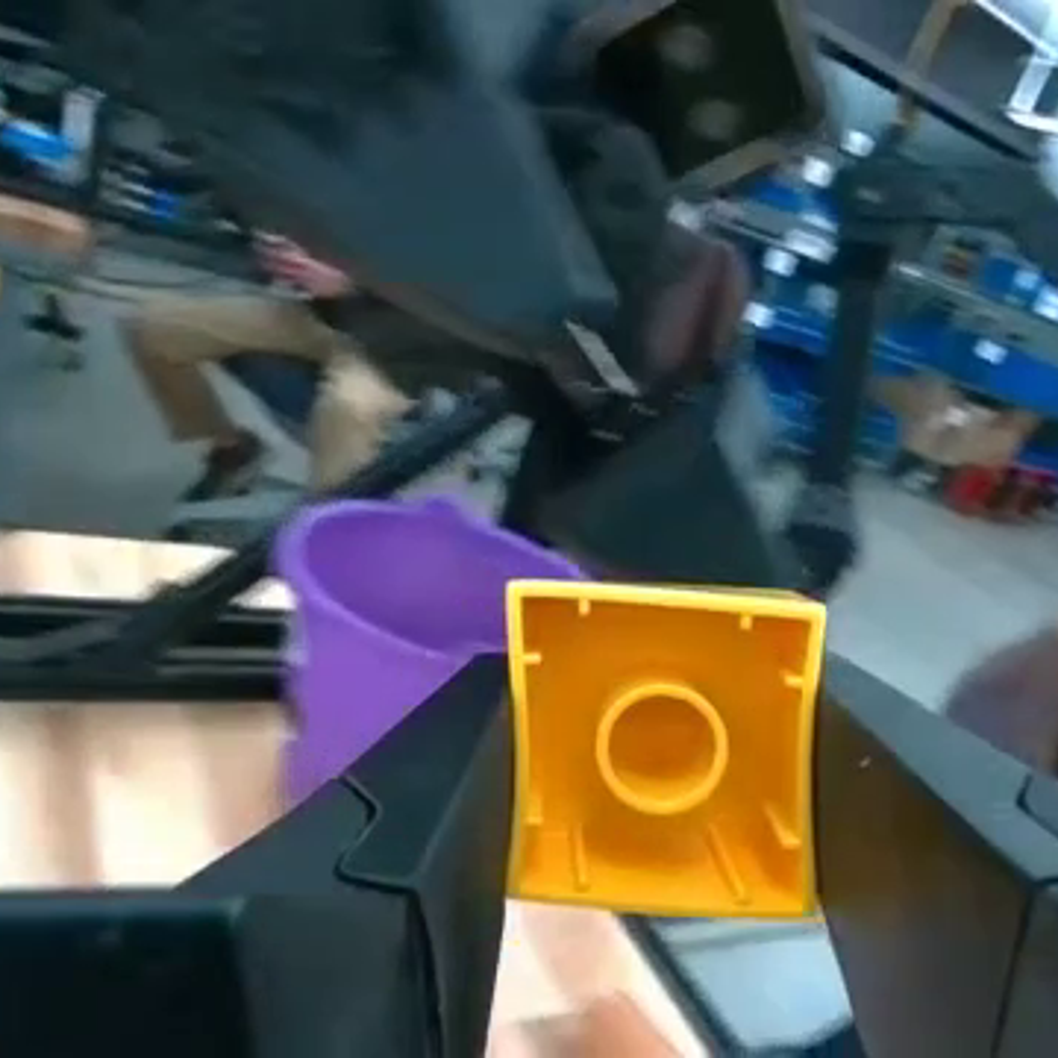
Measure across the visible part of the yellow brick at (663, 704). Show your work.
Actual size: about 3.4 cm
Edge pixels: (659, 915), (666, 586)
Size in the image = sqrt((666 - 659)^2 + (915 - 586)^2) = 329 px
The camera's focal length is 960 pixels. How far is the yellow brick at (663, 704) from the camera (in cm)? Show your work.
Distance from the camera = focal length * actual size / size in the image = 960 * 3.4 / 329 = 9.9 cm
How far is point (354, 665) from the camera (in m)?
0.399
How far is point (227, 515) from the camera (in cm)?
252.2
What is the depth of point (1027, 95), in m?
5.111
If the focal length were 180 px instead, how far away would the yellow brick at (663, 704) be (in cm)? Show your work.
Distance from the camera = focal length * actual size / size in the image = 180 * 3.4 / 329 = 1.9 cm
